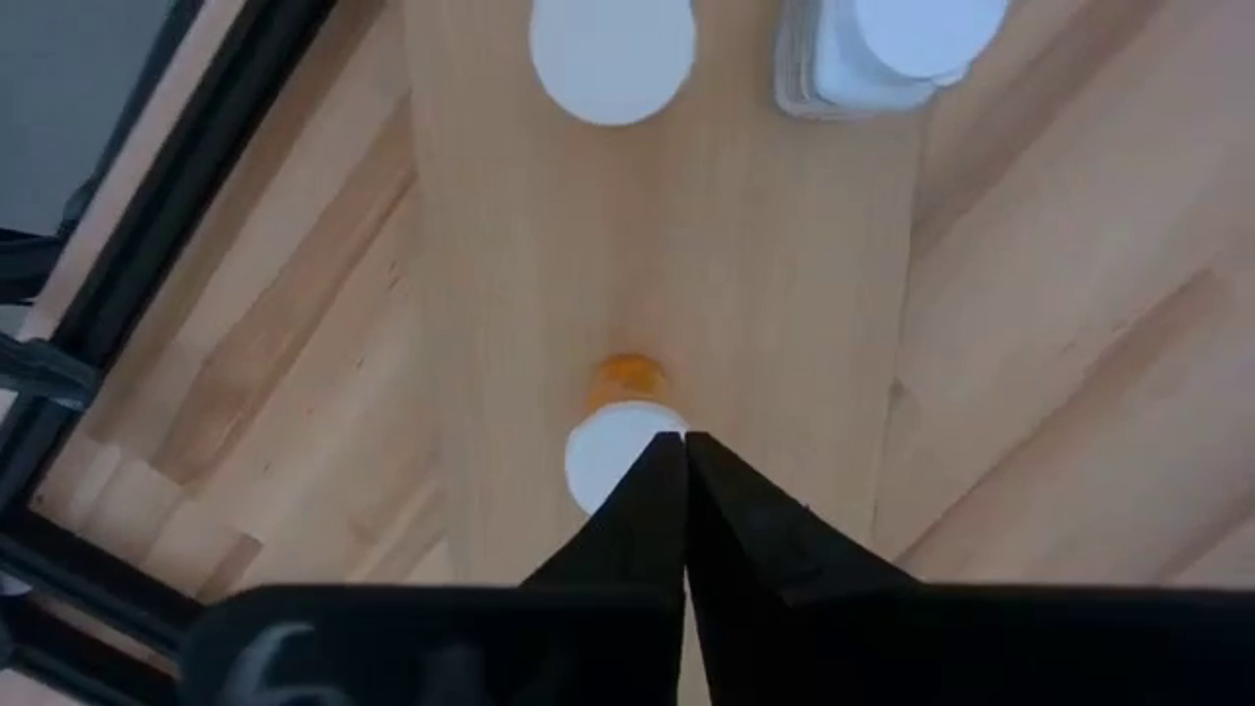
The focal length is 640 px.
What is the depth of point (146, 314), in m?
0.297
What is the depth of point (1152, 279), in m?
0.308
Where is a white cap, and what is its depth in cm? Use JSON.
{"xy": [608, 442], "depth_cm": 20.3}
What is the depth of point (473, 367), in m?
0.264
